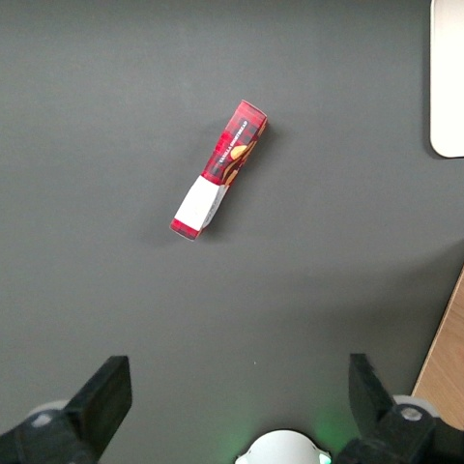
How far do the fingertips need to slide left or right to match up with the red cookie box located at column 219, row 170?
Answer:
Left: 48 mm
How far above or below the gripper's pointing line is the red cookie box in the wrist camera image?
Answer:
Up: 84 mm
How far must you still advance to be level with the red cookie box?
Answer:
Approx. 381 mm
